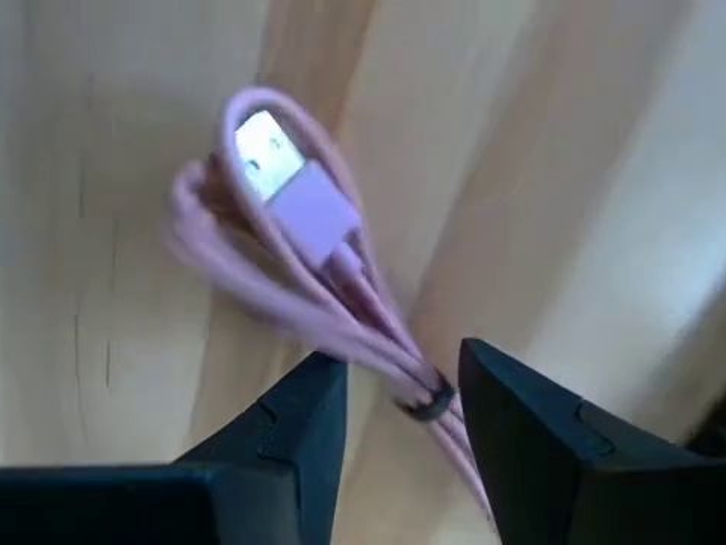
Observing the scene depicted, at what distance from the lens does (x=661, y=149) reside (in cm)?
10.6

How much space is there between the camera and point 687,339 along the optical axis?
0.135 meters

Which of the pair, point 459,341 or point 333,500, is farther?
point 459,341

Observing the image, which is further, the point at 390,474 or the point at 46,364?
the point at 390,474

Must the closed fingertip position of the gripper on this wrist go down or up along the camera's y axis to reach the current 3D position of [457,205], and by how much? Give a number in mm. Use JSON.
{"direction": "up", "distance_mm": 34}

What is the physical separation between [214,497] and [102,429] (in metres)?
0.115

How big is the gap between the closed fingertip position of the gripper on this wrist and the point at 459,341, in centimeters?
2.3

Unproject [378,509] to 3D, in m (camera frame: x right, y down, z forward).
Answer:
(0.005, 0.077, 0.159)

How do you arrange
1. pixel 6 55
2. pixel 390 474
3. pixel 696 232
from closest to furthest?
pixel 6 55, pixel 696 232, pixel 390 474

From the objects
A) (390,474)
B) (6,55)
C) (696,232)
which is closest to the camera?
(6,55)

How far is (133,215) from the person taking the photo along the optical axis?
102 millimetres

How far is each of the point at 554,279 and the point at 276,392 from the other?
0.077 m

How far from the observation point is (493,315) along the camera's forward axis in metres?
0.124

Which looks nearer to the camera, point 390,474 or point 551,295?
point 551,295

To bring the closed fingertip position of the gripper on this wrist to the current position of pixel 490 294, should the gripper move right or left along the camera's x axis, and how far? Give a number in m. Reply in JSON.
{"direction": "right", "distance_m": 0.021}

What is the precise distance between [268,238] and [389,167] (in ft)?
0.102

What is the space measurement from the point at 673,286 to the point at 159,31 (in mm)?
131

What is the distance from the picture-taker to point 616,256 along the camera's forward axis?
0.119 metres

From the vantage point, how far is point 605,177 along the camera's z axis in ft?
0.356

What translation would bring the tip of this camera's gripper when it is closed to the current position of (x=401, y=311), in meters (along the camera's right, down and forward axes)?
(-0.001, -0.009, 0.011)

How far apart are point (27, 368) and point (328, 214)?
8.7 centimetres

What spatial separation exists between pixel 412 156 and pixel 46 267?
83 mm

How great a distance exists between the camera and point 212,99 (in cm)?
9.3

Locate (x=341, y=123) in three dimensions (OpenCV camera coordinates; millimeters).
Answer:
(-4, -30, 97)

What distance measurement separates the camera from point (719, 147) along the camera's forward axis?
0.353 ft

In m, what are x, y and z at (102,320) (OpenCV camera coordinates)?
(-0.061, 0.011, 0.114)

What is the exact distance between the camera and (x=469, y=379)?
0.312 ft
